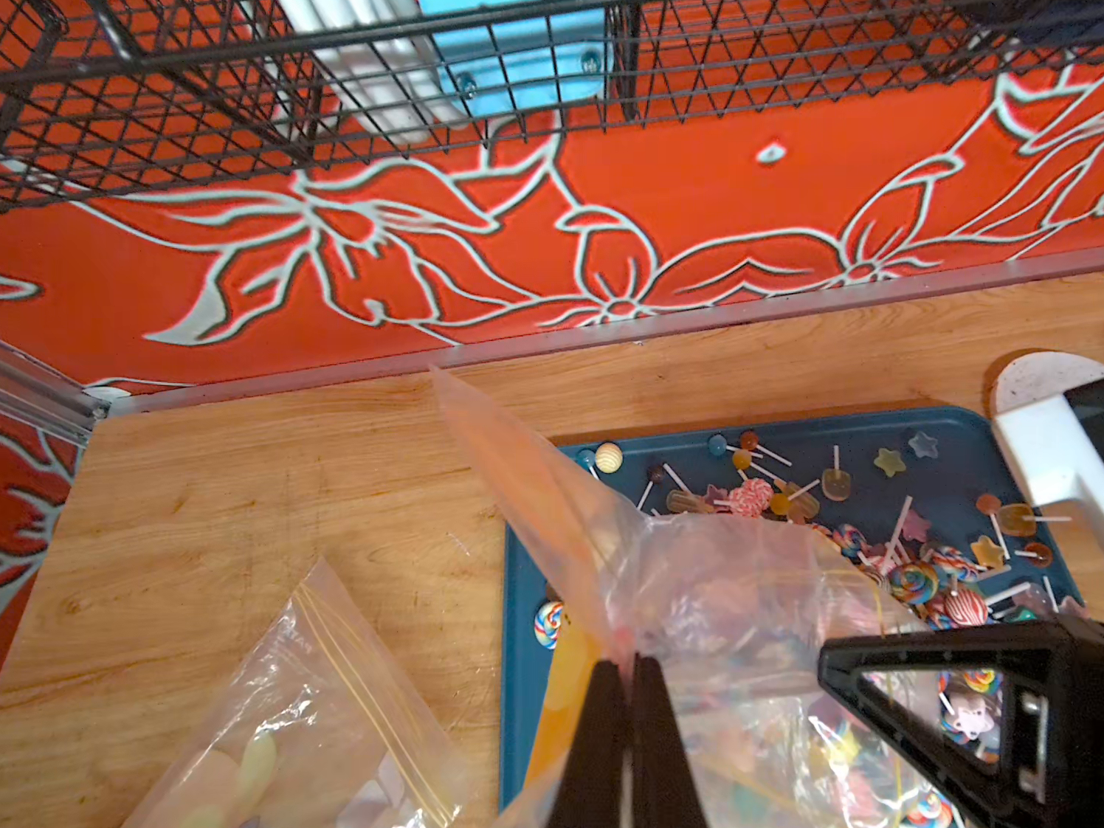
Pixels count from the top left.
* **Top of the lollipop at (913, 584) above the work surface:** 0.05 m
